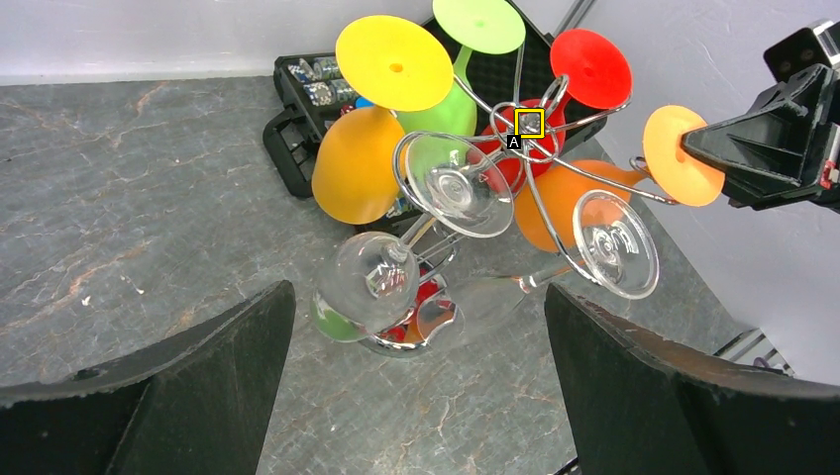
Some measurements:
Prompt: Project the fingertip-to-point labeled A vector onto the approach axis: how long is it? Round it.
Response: 17 cm from the fingertips.

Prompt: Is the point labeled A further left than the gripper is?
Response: nope

